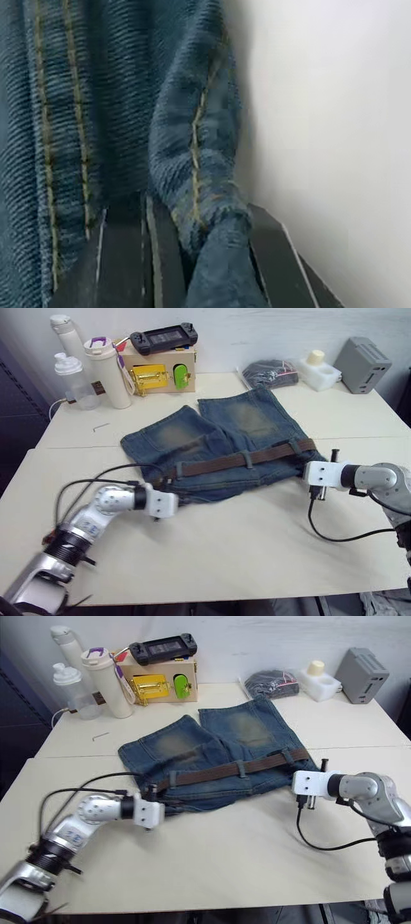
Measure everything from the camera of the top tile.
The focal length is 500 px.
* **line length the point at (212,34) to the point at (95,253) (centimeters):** 5.4
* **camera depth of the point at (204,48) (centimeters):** 10.0
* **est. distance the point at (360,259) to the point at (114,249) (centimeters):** 4.5
